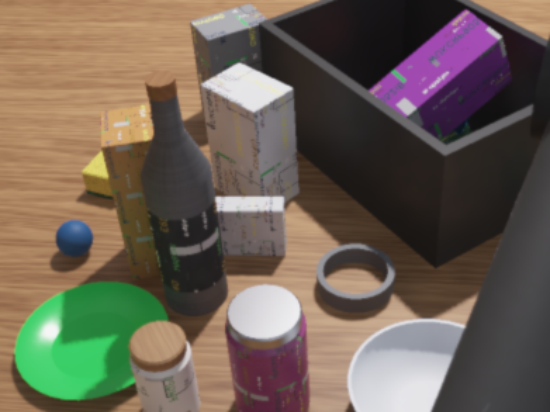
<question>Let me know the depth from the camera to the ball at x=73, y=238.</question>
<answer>106.2 centimetres</answer>
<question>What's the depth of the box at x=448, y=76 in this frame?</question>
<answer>103.2 centimetres</answer>
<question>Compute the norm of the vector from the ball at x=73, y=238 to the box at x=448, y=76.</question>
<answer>49.6 centimetres</answer>
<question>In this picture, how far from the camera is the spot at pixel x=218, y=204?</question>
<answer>103.9 centimetres</answer>
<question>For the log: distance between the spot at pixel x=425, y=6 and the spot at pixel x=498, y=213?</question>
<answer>36.7 centimetres</answer>
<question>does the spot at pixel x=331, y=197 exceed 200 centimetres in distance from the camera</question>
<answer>no</answer>
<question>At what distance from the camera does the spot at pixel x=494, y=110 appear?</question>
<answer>121.8 centimetres</answer>
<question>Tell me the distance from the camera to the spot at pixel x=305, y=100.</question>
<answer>115.2 centimetres</answer>
